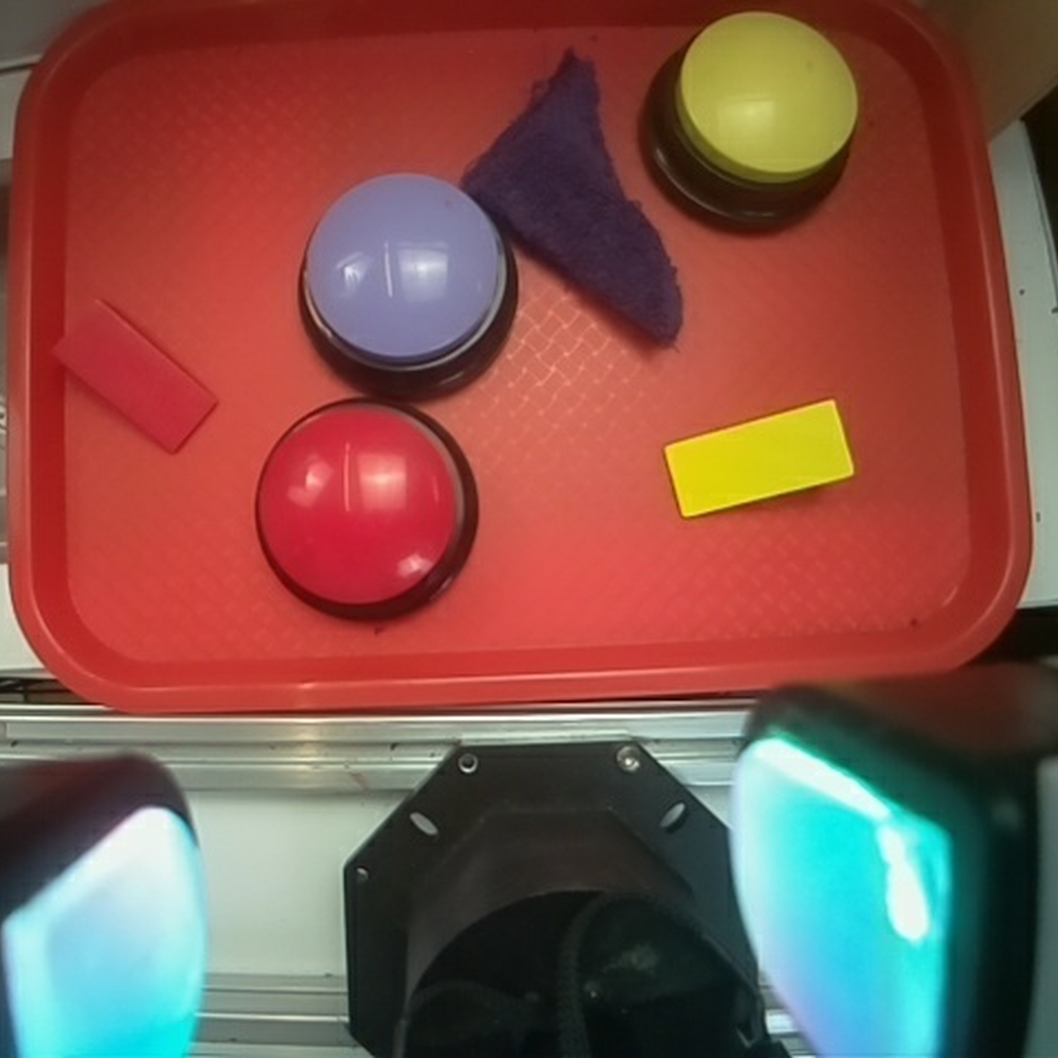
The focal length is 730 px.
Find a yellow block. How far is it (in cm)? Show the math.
Position in the image: (759, 457)
Edges: (671, 481), (846, 438)
Span in pixels = √((846 − 671)² + (481 − 438)²) = 180 px
Real span ≈ 6.9 cm
Distance = focal length × real span ÷ span in pixels = 730 × 6.9 ÷ 180 = 28.0 cm
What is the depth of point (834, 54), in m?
0.27
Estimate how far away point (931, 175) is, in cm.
30.9
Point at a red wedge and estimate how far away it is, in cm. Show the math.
Position in the image: (135, 373)
Edges: (72, 324), (195, 431)
Span in pixels = √((195 − 72)² + (431 − 324)²) = 163 px
Real span ≈ 6.3 cm
Distance = focal length × real span ÷ span in pixels = 730 × 6.3 ÷ 163 = 28.2 cm
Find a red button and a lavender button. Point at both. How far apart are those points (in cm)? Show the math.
Red button: at (364, 501), depth ≈ 26.0 cm
Lavender button: at (404, 267), depth ≈ 25.9 cm
Gap in the image plane ≈ 8.5 cm
Depth gap = 26.0 − 25.9 = 0.1 cm
Total distance = √(gap in the image plane² + depth gap²) = √(8.5² + 0.1²) = 8.5 cm
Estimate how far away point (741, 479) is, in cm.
28.8
